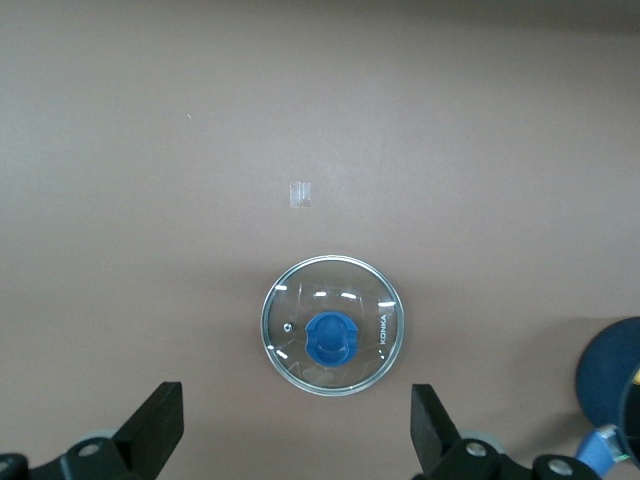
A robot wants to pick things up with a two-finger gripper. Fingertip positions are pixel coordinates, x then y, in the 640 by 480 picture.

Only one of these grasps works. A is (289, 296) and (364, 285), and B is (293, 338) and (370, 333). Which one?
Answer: B

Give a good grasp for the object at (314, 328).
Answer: [[299, 332], [363, 332]]

